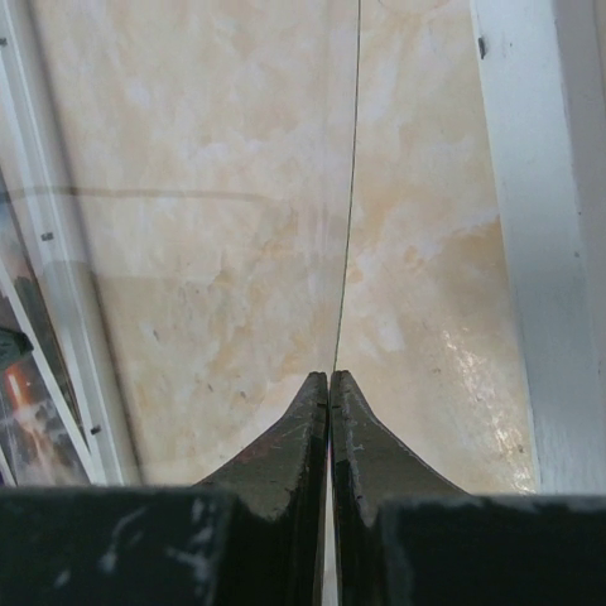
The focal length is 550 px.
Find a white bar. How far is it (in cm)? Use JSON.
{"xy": [65, 277], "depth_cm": 35.1}
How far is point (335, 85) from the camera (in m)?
0.192
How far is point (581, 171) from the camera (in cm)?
12.9
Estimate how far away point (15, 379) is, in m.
0.543
